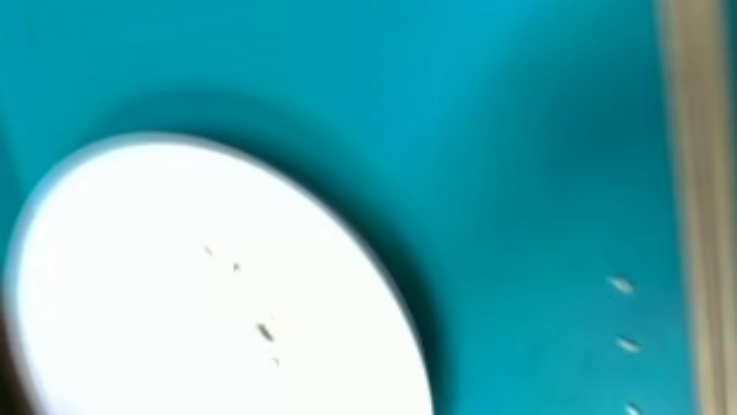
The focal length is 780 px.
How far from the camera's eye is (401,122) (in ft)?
0.85

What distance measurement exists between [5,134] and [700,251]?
279 mm

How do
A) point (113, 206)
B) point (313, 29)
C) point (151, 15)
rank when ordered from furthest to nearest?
point (113, 206) > point (151, 15) > point (313, 29)

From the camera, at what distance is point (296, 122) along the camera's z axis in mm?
276

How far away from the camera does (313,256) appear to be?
0.913 feet

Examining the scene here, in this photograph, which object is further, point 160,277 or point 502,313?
point 160,277

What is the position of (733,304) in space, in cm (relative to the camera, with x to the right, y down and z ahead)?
(10.8, 2.9, 23.0)

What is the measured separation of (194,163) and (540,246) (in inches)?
5.05

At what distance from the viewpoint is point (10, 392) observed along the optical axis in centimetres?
36.5

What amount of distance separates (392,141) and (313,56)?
1.57 inches

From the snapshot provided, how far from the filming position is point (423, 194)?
0.865 feet

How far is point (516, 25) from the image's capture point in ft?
0.77

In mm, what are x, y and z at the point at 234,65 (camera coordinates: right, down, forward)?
(-48, -51, 278)

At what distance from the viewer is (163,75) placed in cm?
29.1

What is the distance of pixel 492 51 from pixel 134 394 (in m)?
0.22

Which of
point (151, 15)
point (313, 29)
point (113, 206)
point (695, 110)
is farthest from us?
point (113, 206)

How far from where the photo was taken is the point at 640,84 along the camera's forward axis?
0.740ft

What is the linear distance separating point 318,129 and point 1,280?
0.18 meters

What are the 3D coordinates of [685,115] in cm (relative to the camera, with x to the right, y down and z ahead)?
(9.0, -2.6, 22.1)

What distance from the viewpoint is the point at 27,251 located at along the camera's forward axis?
33.0 cm

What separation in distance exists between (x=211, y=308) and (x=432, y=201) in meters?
0.11

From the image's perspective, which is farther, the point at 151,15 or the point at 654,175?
the point at 151,15

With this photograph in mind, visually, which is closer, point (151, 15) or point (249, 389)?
point (151, 15)
